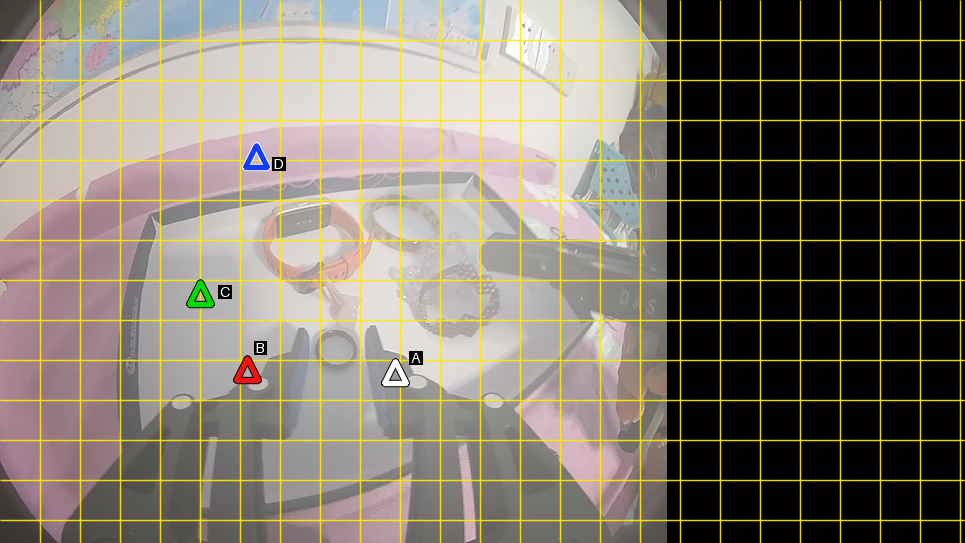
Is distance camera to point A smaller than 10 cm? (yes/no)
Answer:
Yes.
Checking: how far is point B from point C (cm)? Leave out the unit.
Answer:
5.9
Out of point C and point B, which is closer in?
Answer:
point B
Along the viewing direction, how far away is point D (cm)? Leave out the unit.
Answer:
21.6
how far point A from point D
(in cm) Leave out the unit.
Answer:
21.7
